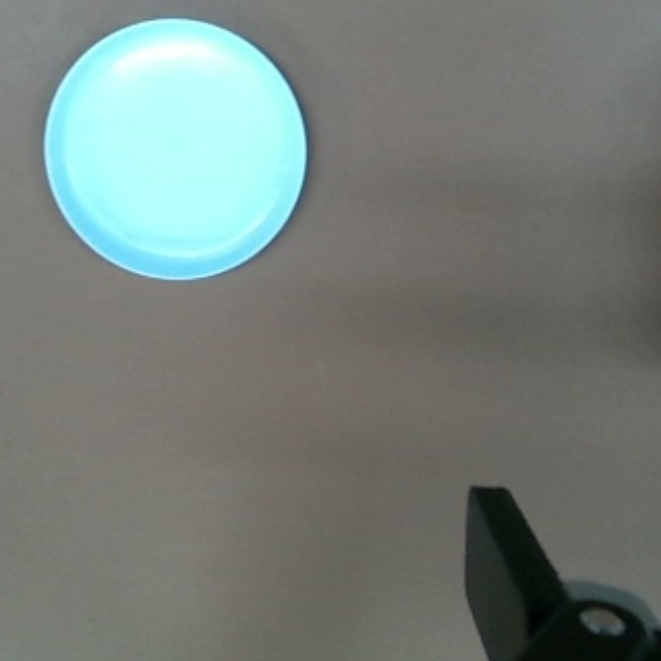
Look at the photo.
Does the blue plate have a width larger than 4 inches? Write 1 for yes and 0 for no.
1
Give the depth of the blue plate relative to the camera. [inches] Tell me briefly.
The blue plate sits 23.1 inches from the camera.
